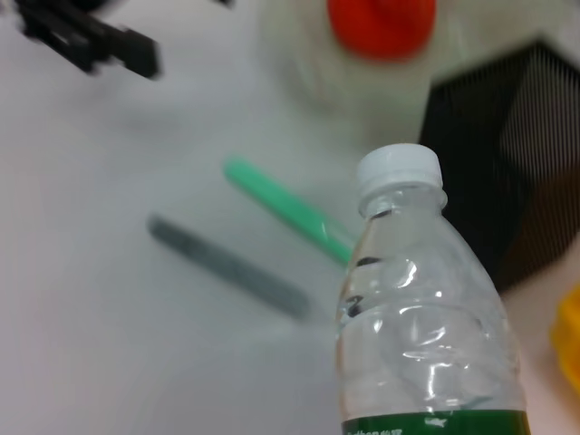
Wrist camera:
point (165, 64) range from camera = 460 millimetres.
point (158, 368) range from camera = 307 millimetres.
point (276, 237) z-depth = 356 millimetres.
shallower of point (42, 338) and point (184, 180) = Point (42, 338).
depth at point (293, 25) = 477 millimetres.
3D distance between point (158, 368) and point (293, 25) = 312 millimetres.
depth at point (56, 154) = 405 millimetres.
